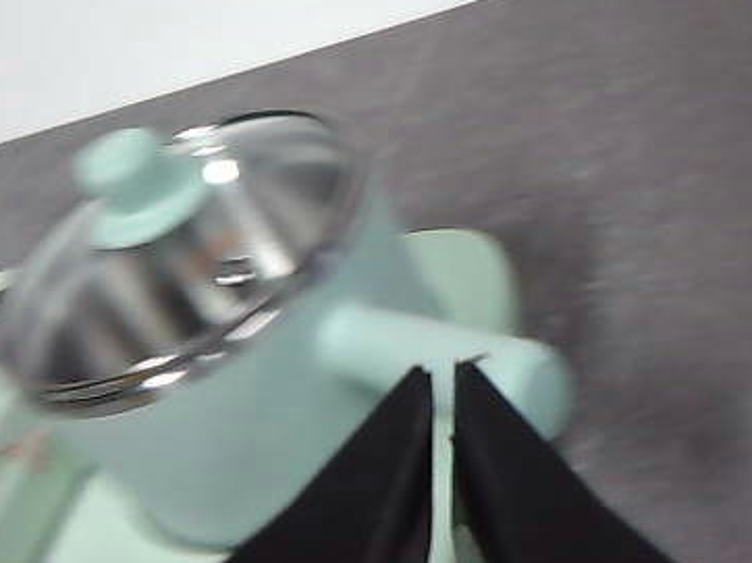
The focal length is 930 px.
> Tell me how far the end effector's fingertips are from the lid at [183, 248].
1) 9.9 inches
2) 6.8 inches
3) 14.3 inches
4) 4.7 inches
1
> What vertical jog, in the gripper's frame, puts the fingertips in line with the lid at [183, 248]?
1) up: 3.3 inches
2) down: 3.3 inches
2
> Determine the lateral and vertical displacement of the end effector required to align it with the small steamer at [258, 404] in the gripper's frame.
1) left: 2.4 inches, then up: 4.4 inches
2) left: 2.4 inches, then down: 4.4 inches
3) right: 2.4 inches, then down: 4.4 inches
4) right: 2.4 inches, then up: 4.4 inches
2
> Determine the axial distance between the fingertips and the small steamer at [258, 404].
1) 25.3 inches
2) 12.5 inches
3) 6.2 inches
3
